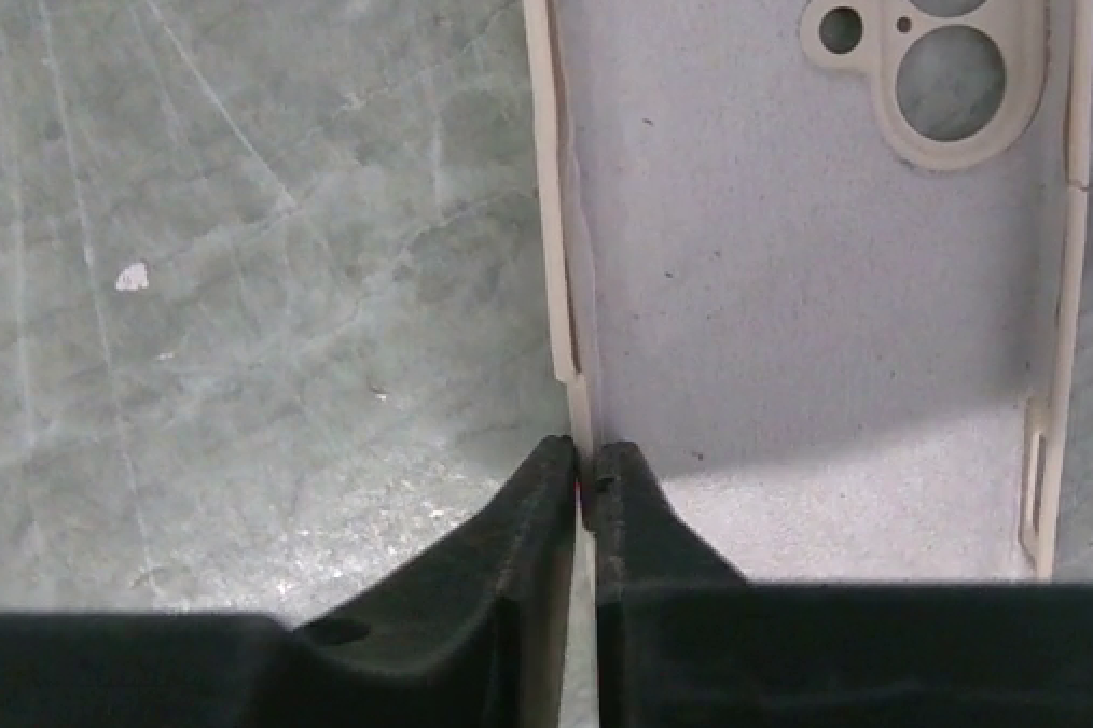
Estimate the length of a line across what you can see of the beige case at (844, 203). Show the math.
Actual size: about 8.3 cm
Endpoints: (542, 203), (1085, 203)
Size in the image = 1085 - 542 = 543 px
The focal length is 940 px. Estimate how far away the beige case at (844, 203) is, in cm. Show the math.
Depth = focal length * actual size / size in the image = 940 * 8.3 / 543 = 14.4 cm
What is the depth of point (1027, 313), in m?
0.150
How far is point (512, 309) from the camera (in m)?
0.148
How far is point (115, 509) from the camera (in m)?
0.157
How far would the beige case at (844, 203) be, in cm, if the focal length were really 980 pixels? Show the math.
Depth = focal length * actual size / size in the image = 980 * 8.3 / 543 = 15.0 cm
